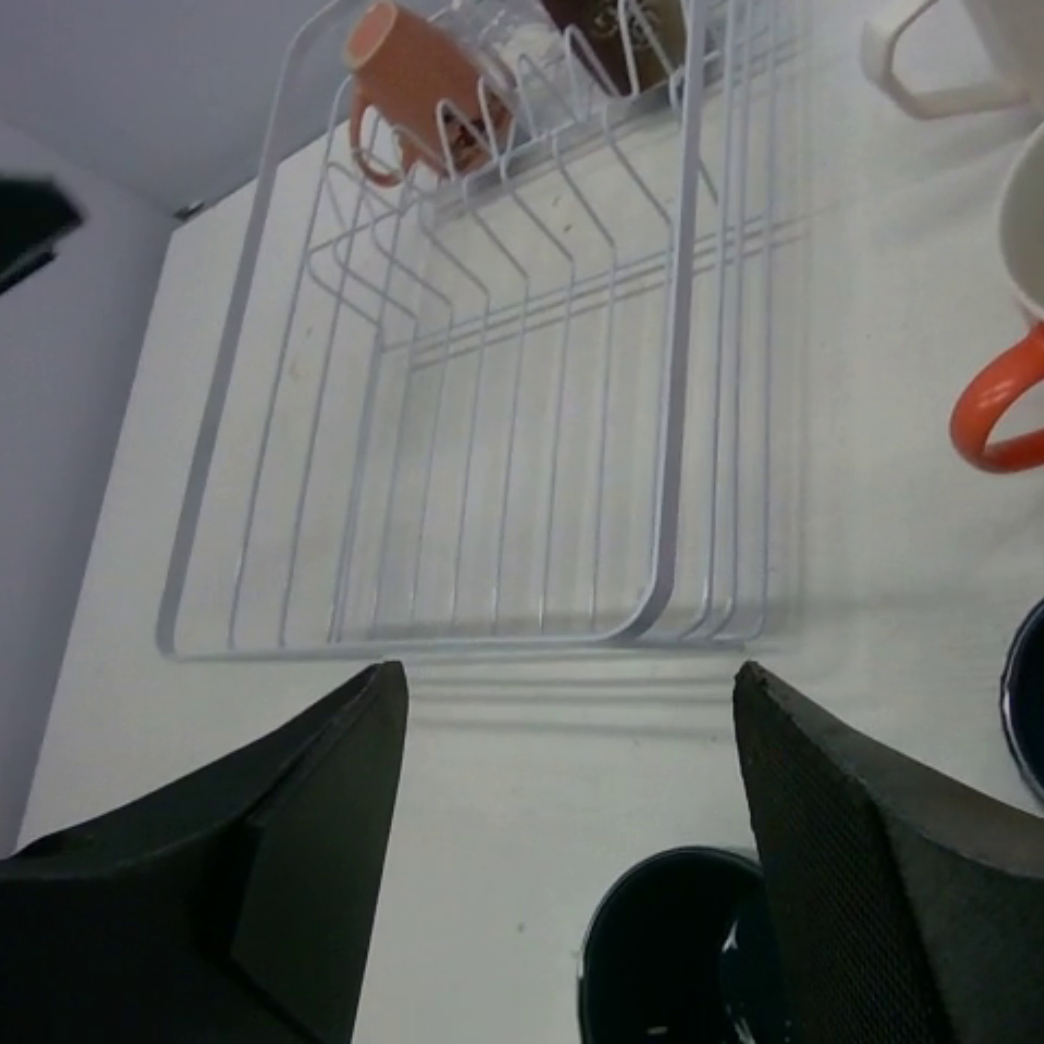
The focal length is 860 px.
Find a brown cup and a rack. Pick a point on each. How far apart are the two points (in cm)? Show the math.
Brown cup: at (409, 66), depth ≈ 47.5 cm
Rack: at (486, 436), depth ≈ 49.1 cm
Offset across the image ≈ 21.0 cm
Depth offset = 49.1 - 47.5 = 1.6 cm
Straight-line distance = sqrt(offset across the image^2 + depth offset^2) = sqrt(21.0^2 + 1.6^2) = 21.1 cm
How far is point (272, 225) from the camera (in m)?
0.75
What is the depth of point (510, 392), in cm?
48.7
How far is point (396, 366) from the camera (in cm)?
56.4
